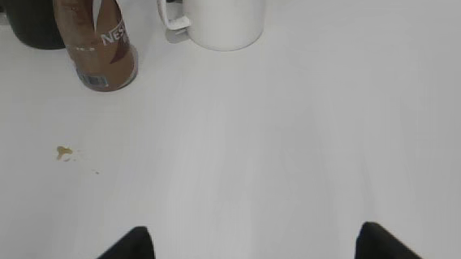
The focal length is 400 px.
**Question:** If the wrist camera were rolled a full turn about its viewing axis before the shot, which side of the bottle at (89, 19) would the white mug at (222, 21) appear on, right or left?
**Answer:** Right.

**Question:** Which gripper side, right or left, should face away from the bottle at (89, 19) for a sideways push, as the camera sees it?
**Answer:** Right.

